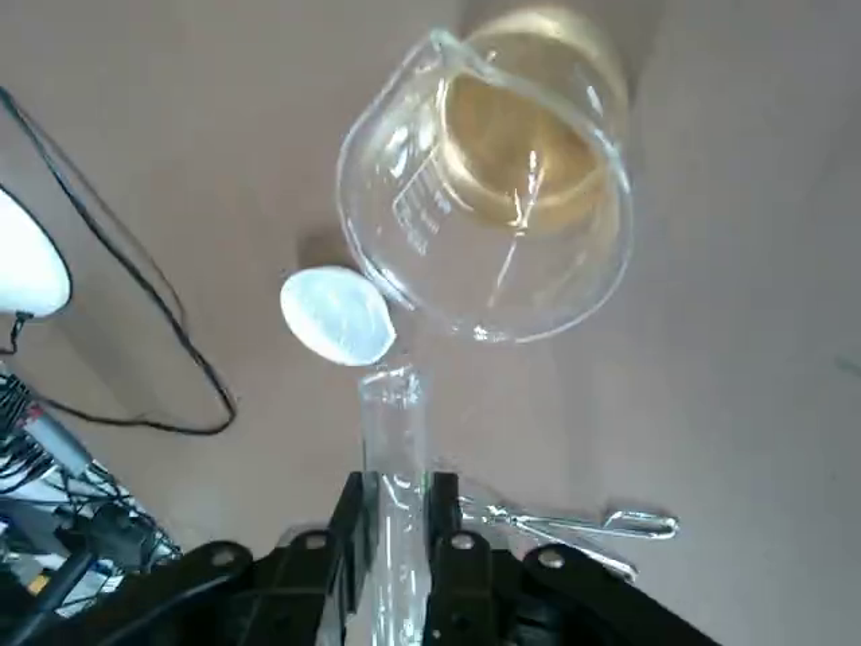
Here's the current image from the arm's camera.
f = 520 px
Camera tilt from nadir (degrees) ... 45 degrees
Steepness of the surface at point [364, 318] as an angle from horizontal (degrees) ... 5 degrees
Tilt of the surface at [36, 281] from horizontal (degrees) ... 16 degrees
